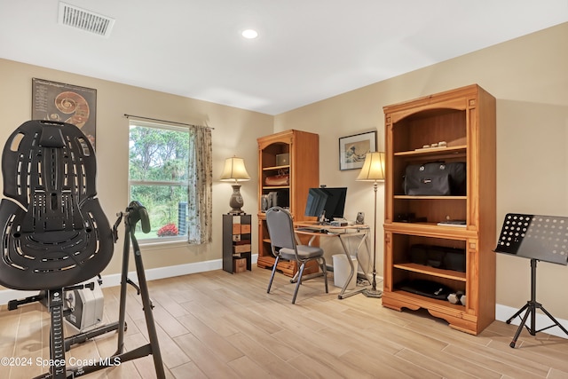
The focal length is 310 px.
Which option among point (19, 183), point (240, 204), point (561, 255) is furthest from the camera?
point (240, 204)

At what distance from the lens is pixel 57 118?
351 centimetres

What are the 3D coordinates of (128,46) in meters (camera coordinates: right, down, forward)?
(-1.51, -1.38, 2.98)

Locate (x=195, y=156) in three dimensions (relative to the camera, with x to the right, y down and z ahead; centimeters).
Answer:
(-127, -47, 445)

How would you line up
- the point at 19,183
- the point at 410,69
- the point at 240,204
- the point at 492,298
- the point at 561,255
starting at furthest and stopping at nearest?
the point at 240,204 > the point at 410,69 > the point at 492,298 > the point at 561,255 > the point at 19,183

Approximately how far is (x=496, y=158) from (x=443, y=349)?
178 cm

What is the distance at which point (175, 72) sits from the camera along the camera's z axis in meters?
3.59

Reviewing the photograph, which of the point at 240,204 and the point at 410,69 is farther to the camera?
the point at 240,204

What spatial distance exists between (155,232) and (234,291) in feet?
4.94

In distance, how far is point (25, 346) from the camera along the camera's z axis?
91.4 inches

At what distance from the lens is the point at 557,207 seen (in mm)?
2553

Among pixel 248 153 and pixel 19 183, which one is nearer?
pixel 19 183

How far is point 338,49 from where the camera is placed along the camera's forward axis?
3.03 metres

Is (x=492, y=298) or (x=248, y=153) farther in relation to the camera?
(x=248, y=153)

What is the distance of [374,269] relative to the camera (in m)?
3.75

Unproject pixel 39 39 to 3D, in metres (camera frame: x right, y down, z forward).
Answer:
(-2.26, -1.39, 2.85)

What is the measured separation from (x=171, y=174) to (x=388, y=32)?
3267mm

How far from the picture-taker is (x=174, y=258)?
4.34m

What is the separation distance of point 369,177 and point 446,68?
54.3 inches

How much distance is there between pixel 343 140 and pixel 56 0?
3275 mm

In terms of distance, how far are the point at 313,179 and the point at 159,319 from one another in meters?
2.75

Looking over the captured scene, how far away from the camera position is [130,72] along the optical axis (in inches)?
142

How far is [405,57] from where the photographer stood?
10.5 ft
